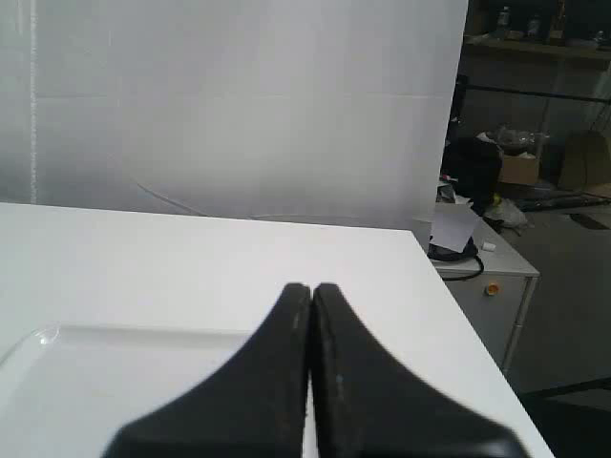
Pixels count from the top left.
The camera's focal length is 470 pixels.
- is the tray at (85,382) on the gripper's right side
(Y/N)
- N
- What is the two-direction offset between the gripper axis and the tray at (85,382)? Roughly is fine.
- Left: 18 centimeters, down: 19 centimeters
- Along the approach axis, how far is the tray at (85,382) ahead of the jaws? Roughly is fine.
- About 21 centimeters
